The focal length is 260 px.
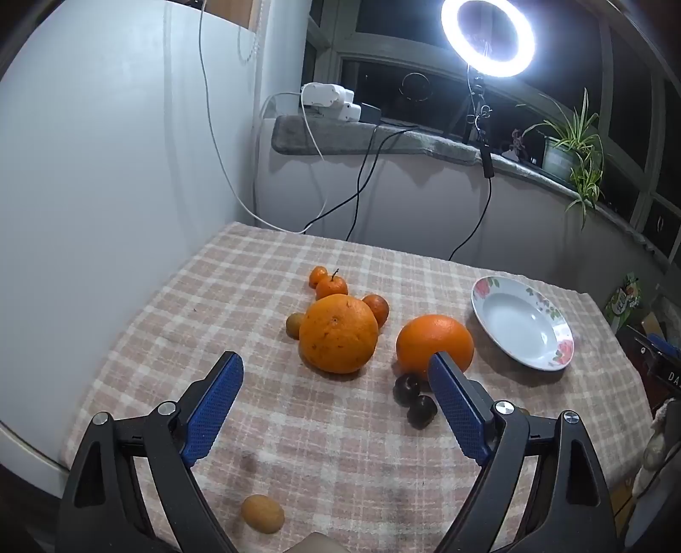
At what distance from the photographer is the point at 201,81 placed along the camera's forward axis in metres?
0.259

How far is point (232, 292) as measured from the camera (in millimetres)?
310

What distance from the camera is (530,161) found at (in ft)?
2.931

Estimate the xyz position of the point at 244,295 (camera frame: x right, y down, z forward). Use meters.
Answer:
(-0.113, 0.015, 0.308)

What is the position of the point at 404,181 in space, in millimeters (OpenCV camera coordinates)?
(144, -211, 502)

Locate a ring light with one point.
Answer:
(487, 36)

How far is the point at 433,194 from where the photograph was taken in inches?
19.96

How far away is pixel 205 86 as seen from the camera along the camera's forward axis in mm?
270

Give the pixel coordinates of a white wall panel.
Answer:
[106,169]

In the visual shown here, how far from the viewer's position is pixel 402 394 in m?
0.206

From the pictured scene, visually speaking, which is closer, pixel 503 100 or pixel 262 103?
pixel 262 103

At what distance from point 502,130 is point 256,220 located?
3.854ft

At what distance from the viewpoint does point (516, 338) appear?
0.280 metres

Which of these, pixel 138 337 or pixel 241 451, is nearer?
pixel 241 451

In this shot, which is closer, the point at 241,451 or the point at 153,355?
the point at 241,451

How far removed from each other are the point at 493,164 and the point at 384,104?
2.905 feet

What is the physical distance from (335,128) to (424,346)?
44.0 centimetres

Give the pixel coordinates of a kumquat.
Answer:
(263,513)

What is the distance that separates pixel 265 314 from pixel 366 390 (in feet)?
0.459

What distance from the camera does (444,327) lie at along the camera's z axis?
21.6cm
